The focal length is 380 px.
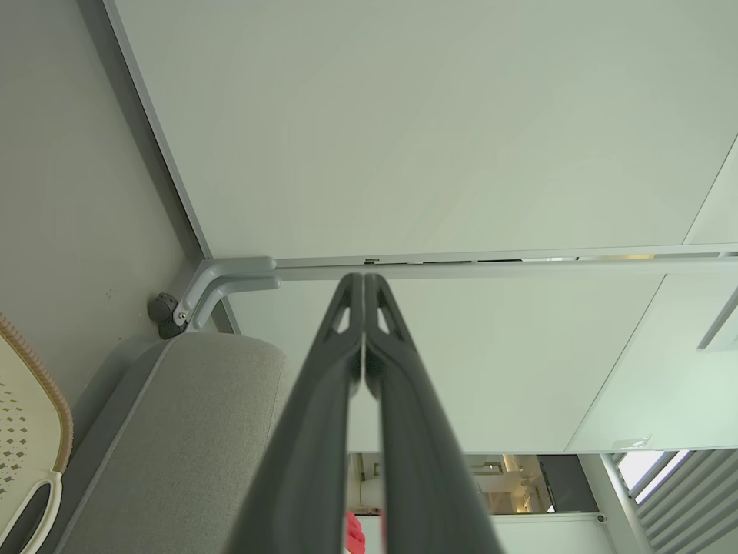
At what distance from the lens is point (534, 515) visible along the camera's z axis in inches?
156.06

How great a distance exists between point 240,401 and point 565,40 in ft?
2.58

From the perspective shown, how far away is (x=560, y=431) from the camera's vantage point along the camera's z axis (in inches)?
58.14

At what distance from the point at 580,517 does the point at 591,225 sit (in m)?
4.34

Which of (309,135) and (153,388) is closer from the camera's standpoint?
(153,388)

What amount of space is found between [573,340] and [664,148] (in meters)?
0.58

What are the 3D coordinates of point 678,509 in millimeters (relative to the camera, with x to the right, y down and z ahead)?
(2547, 1917, 3119)

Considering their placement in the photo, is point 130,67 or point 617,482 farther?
point 617,482

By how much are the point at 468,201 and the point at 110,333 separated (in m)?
0.76

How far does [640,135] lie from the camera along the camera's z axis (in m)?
0.71

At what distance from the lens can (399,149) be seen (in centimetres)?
74.2

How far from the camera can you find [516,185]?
0.79 metres

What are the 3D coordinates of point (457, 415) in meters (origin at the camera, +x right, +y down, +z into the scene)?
(0.320, 0.499, 1.388)

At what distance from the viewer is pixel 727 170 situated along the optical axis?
0.76 metres

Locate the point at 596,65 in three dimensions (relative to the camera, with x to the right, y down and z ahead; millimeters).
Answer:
(387, -358, 633)

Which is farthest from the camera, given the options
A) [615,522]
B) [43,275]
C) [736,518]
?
[615,522]

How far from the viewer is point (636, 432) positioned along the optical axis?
4.861 ft

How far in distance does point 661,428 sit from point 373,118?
1.62 m

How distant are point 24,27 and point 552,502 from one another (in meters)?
5.20

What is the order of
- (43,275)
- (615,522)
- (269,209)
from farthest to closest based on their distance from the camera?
1. (615,522)
2. (269,209)
3. (43,275)

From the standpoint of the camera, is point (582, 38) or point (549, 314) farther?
point (549, 314)

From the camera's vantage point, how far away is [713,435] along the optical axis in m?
1.52

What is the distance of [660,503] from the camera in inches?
130.77
